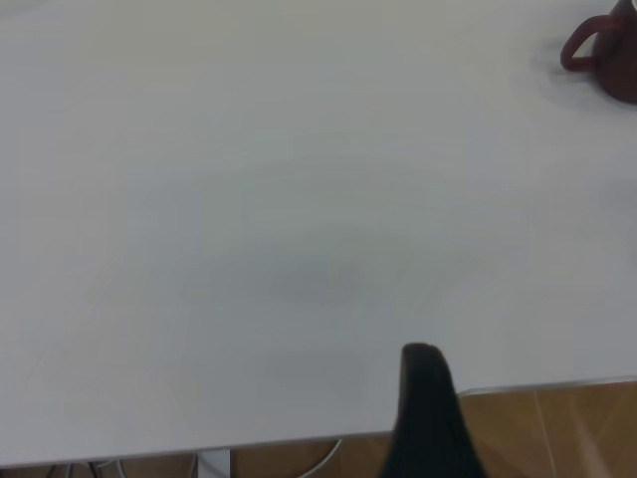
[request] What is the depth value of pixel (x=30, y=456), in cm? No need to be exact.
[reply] 45 centimeters
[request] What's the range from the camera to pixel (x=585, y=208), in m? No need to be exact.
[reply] 0.52 meters
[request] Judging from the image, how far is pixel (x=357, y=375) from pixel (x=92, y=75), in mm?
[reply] 387 millimeters
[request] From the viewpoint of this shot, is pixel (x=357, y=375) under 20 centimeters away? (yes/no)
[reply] no
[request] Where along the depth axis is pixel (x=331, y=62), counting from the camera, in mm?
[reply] 596 millimeters
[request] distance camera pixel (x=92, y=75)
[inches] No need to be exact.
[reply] 23 inches
